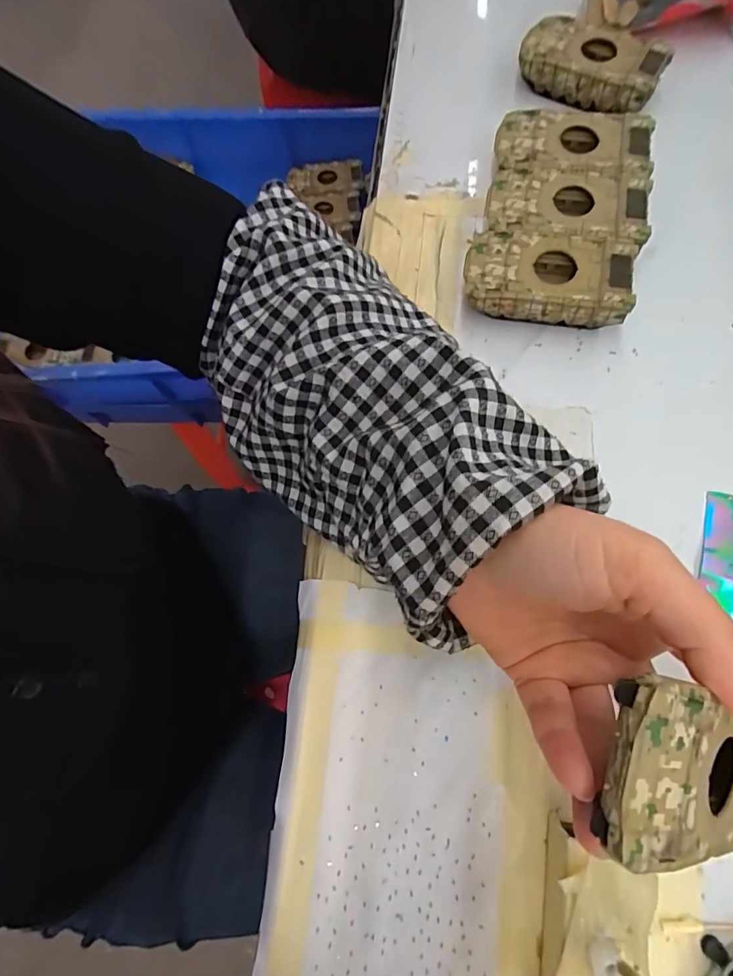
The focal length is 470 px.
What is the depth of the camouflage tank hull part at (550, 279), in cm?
28.5
